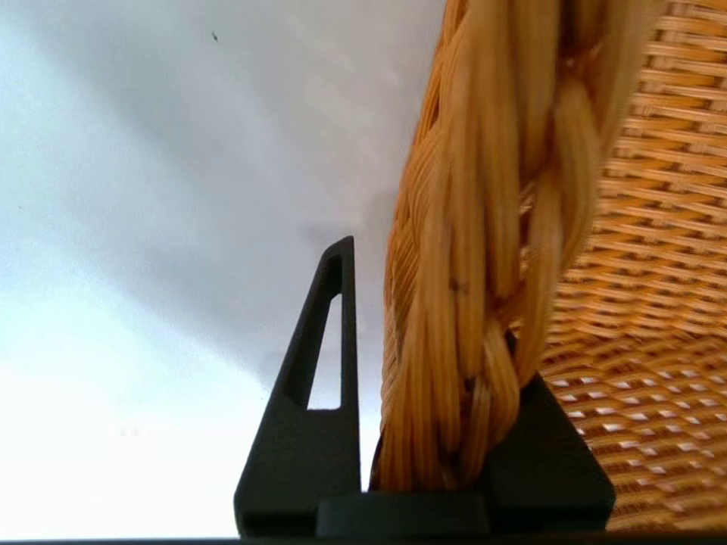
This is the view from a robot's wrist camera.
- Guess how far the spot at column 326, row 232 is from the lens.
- 15.1 cm
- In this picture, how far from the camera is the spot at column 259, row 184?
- 13.8 cm
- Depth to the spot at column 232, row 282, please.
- 15.4 cm
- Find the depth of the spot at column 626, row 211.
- 14.0 cm
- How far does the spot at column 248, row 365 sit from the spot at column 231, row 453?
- 4.8 cm
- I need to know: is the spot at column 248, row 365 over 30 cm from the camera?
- no
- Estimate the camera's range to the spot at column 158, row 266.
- 14.5 cm
